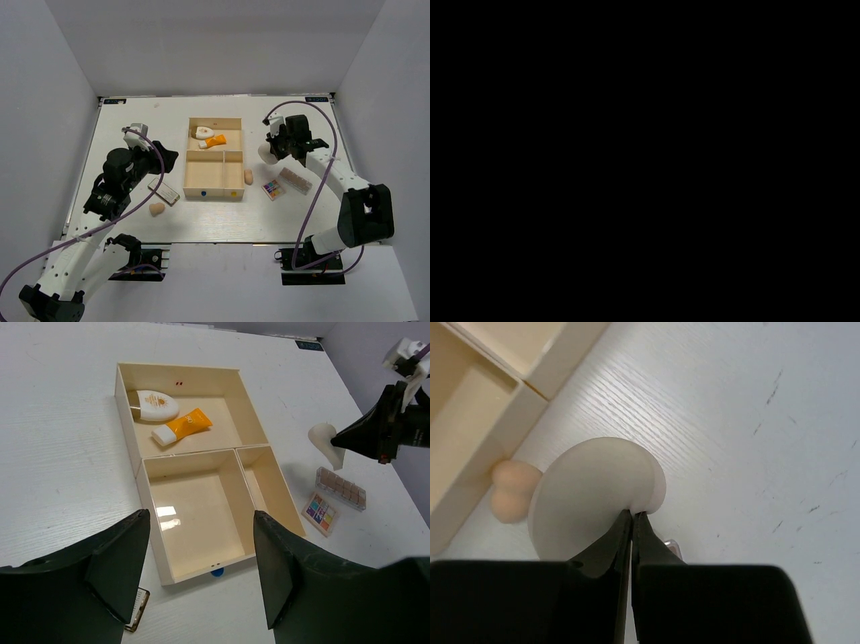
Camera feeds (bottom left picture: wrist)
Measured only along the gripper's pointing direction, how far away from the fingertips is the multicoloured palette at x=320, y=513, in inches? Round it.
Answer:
Around 8 in forward.
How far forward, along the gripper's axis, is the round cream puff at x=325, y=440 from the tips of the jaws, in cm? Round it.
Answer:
Approx. 26 cm.
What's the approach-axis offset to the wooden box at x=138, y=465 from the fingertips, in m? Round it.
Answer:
About 0.18 m along the axis.
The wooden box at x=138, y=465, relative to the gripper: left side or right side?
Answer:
I'm going with left.
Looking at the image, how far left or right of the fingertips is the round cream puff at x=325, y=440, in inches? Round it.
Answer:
That's 8 in right.
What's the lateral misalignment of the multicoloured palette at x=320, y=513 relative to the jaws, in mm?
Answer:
Approximately 225 mm right.
